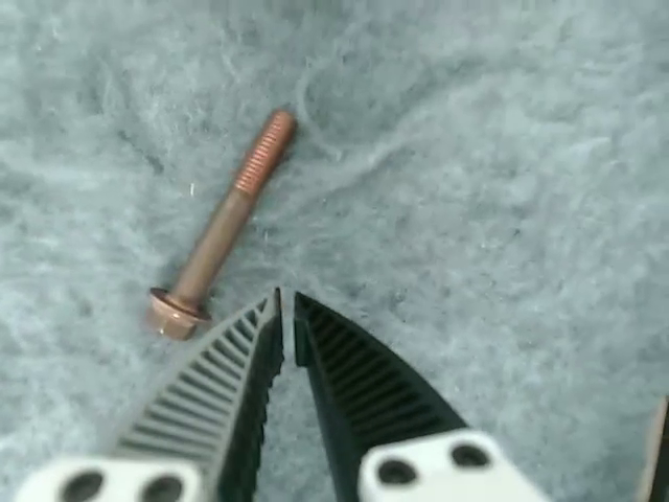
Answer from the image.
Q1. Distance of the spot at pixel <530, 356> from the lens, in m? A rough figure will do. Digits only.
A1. 0.16

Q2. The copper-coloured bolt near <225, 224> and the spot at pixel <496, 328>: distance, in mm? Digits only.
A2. 93

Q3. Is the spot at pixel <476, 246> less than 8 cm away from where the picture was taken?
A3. No.

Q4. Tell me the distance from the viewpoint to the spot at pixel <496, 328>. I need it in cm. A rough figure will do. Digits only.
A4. 15

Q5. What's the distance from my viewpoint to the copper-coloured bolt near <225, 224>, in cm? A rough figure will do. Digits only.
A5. 15

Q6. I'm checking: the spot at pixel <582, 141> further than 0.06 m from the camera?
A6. Yes.

